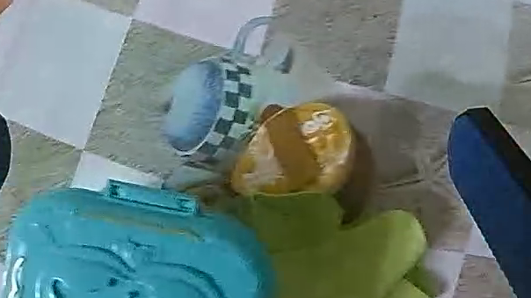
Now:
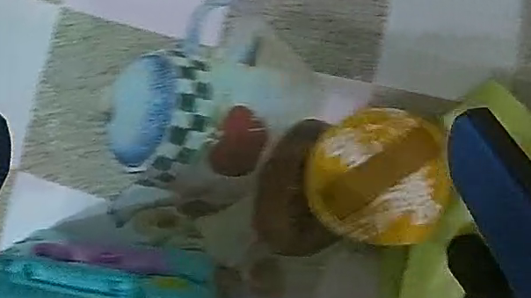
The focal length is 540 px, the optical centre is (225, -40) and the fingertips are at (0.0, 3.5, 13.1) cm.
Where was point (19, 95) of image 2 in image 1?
[92, 89]
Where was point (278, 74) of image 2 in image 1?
[306, 81]
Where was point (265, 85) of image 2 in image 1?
[295, 89]
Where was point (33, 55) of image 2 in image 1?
[105, 55]
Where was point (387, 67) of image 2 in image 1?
[395, 79]
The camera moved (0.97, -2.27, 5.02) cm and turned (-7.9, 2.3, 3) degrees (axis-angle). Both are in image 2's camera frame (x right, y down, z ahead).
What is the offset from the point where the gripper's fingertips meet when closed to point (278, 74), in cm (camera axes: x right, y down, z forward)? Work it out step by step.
Match in image 1: (306, 81)
Lens distortion: small
With the camera's turn undone = (306, 81) rotated by (7.9, -2.3, -3) degrees = (287, 1)
Disparity in y = 1 - 74 = -73 px
Pixels from centre = 1 - (-40) = 41 px
Depth = (focal length * move down - pixels from centre * move ahead) / disparity = (540 * (-2.27) - 41 * 5.02) / (-73) = (-1225.8 - 205.82) / (-73) = -1431.62 / (-73) = 19.6 cm
Right of the camera = (x - centre x) * depth / focal length = (278 - 225) * 19.6 / 540 = 1.9 cm
Down from the camera = (y - centre y) * depth / focal length = (74 - (-40)) * 19.6 / 540 = 4.1 cm
Offset = (right, down, depth) - fingertips = (1.9, 4.1, 19.6) - (0.0, 3.5, 13.1) = (1.9, 0.6, 6.5) cm
Between the fingers? no
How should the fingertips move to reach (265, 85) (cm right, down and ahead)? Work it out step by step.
Match in image 1: (295, 89)
Lens distortion: small
With the camera's turn undone = (295, 89) rotated by (7.9, -2.3, -3) degrees = (276, 9)
Disparity in y = 9 - 85 = -76 px
Pixels from centre = 9 - (-40) = 49 px
Depth = (focal length * move down - pixels from centre * move ahead) / disparity = (540 * (-2.27) - 49 * 5.02) / (-76) = (-1225.8 - 245.98) / (-76) = -1471.78 / (-76) = 19.4 cm
Right of the camera = (x - centre x) * depth / focal length = (265 - 225) * 19.4 / 540 = 1.4 cm
Down from the camera = (y - centre y) * depth / focal length = (85 - (-40)) * 19.4 / 540 = 4.5 cm
Offset = (right, down, depth) - fingertips = (1.4, 4.5, 19.4) - (0.0, 3.5, 13.1) = (1.4, 1.0, 6.3) cm
Between the fingers? no
